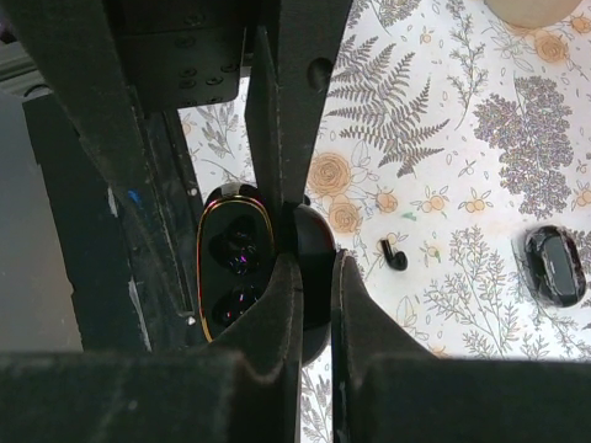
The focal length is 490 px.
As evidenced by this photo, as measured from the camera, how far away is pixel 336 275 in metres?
0.123

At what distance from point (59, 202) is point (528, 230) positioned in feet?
1.371

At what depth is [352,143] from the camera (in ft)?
1.416

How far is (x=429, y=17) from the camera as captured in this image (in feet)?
1.450

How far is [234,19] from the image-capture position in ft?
0.474

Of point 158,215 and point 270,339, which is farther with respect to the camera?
point 158,215

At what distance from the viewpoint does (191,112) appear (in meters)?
0.449

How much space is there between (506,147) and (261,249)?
0.341m

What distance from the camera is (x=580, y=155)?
1.349 feet

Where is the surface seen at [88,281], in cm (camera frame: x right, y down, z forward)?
(-18.1, 5.2, 43.6)

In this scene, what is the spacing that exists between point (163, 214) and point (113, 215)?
0.319m

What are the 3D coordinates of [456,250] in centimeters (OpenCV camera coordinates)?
(13.9, 2.5, 41.0)

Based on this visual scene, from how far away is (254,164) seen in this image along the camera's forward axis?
183 mm

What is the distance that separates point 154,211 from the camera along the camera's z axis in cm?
14.5

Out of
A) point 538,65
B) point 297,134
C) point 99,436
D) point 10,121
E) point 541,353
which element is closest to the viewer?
point 99,436

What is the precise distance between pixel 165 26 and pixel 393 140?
31.4cm

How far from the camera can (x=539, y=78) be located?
0.424 meters

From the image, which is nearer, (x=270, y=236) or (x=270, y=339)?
(x=270, y=339)

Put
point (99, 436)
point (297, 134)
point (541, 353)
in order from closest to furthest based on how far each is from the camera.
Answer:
point (99, 436), point (297, 134), point (541, 353)

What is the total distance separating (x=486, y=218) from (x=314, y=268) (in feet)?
1.054

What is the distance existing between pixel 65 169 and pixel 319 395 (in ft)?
1.369

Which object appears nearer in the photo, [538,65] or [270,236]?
[270,236]

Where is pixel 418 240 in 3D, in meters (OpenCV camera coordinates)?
(0.106, 0.016, 0.414)
